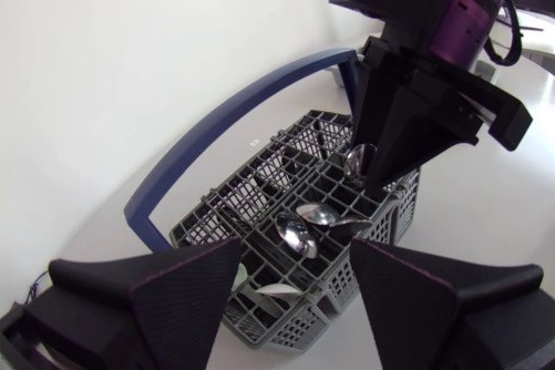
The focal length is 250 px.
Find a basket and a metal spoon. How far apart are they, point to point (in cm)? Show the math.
Basket: pixel (290, 176), depth ≈ 23.1 cm
Metal spoon: pixel (293, 230), depth ≈ 15.5 cm
Difference across the image ≈ 3.5 cm
Depth difference = 23.1 - 15.5 = 7.6 cm
Straight-line distance = √(difference across the image² + depth difference²) = √(3.5² + 7.6²) = 8.4 cm
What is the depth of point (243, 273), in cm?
16.5
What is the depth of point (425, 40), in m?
0.107
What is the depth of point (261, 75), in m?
0.764
